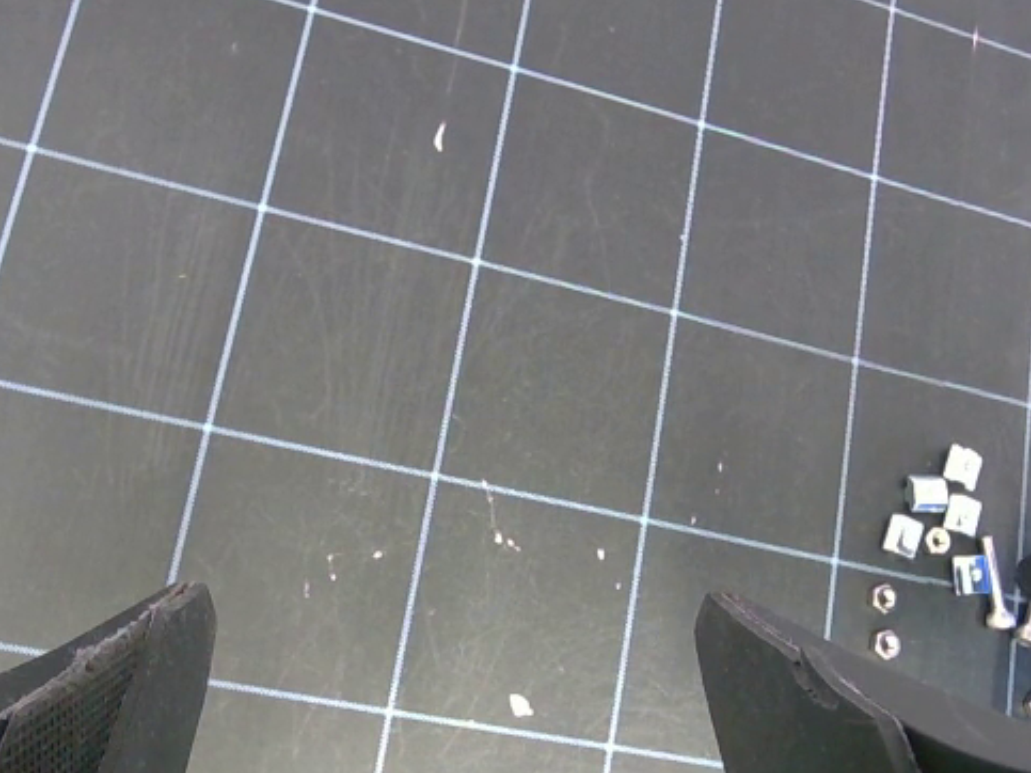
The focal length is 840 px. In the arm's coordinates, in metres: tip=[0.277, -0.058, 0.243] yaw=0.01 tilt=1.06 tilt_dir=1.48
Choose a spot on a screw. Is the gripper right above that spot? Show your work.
Screw: pixel (1000, 620)
Going straight down, the gripper lands at: (361, 639)
Error right in the picture ≈ 0.328 m
Error up in the picture ≈ 0.010 m
Picture right, in the arm's axes = (cos(yaw), sin(yaw)) = (cos(0.01), sin(0.01)) = (1.000, 0.010)
Picture up, in the arm's axes = (-sin(yaw), cos(yaw)) = (-0.010, 1.000)
Move = error right * picture right + error up * picture up = 0.328 * (1.000, 0.010) + 0.010 * (-0.010, 1.000) = (0.328, 0.013) m
Target = tip + move = (0.277, -0.058) + (0.328, 0.013) = (0.605, -0.045) m
Distance to move = sqrt(0.328^2 + 0.013^2) = 0.328 m
Lined up (within 0.02 m)? 0.328 >= 0.02, so no
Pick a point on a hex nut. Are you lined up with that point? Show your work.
Hex nut: pixel (882, 598)
Going straight down, the gripper lands at: (361, 639)
Error right in the picture ≈ 0.261 m
Error up in the picture ≈ 0.020 m
Picture right, in the arm's axes = (cos(yaw), sin(yaw)) = (cos(0.01), sin(0.01)) = (1.000, 0.010)
Picture up, in the arm's axes = (-sin(yaw), cos(yaw)) = (-0.010, 1.000)
Move = error right * picture right + error up * picture up = 0.261 * (1.000, 0.010) + 0.020 * (-0.010, 1.000) = (0.261, 0.023) m
Target = tip + move = (0.277, -0.058) + (0.261, 0.023) = (0.538, -0.035) m
Distance to move = sqrt(0.261^2 + 0.023^2) = 0.262 m
Lined up (within 0.02 m)? 0.262 >= 0.02, so no
